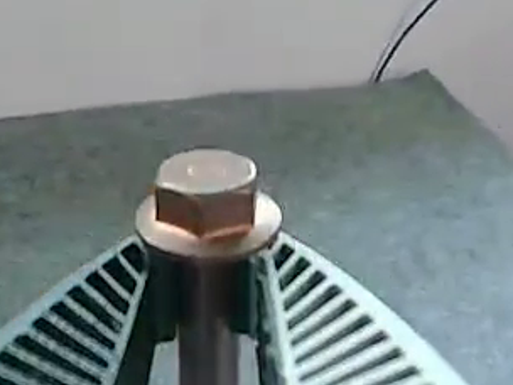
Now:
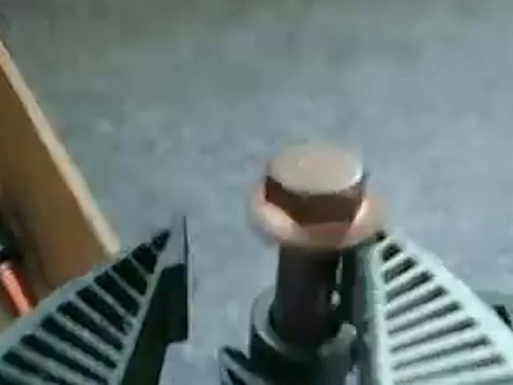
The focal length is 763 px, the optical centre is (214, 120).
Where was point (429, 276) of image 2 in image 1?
on the gripper
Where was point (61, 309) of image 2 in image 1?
on the gripper
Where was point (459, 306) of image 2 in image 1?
on the gripper
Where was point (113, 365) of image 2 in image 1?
on the gripper
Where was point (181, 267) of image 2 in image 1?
on the gripper
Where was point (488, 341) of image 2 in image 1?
on the gripper
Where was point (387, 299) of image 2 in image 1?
on the gripper
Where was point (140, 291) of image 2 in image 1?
on the gripper
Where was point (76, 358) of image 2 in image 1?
on the gripper
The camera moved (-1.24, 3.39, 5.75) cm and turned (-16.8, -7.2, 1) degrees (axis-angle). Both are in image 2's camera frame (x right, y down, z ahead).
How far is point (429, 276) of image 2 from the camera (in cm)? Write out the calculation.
Same point in image 1: it moves with the camera, so can't triangulate
Depth: about 9.1 cm
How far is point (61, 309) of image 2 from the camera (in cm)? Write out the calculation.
Same point in image 1: it moves with the camera, so can't triangulate
Depth: about 10.3 cm
